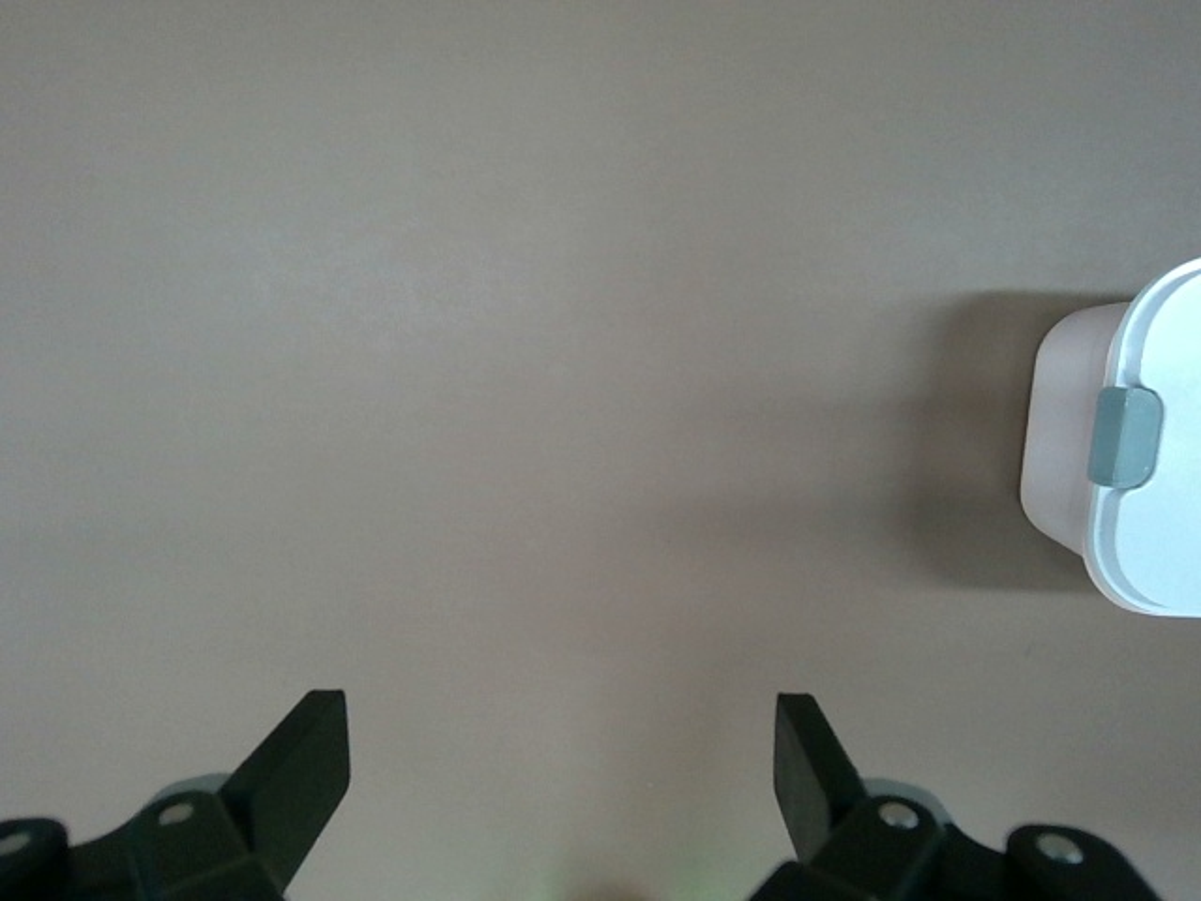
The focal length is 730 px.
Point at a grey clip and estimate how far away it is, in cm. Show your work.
Pixel: (1126, 434)
Opposite edges: (1118, 491), (1133, 386)
Span in the image = √((1133 - 1118)² + (491 - 386)²) = 106 px
Physical span ≈ 6.8 cm
Depth = focal length × physical span / span in the image = 730 × 6.8 / 106 = 46.8 cm
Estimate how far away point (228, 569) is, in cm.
65.3
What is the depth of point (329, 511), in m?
0.643
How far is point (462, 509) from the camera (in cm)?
64.2
